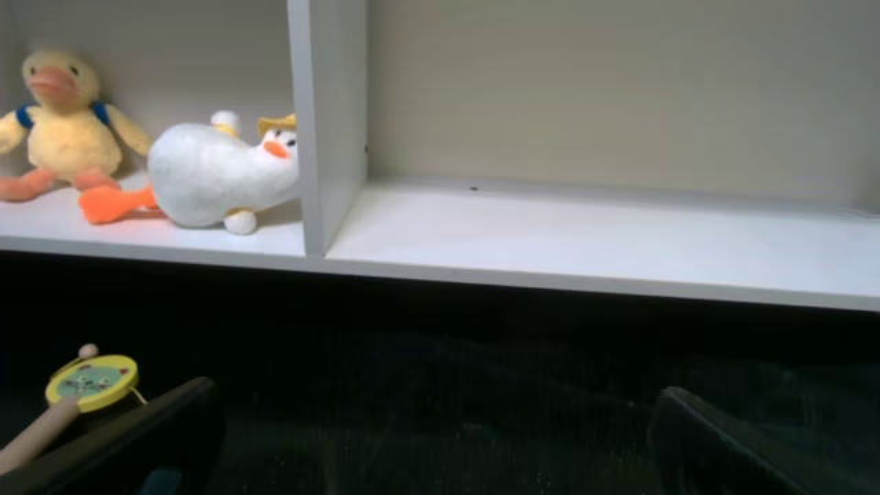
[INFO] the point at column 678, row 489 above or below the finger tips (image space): Below.
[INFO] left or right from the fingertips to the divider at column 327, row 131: Left.
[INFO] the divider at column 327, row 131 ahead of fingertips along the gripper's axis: 22.8 cm.
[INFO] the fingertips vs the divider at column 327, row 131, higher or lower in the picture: Lower.
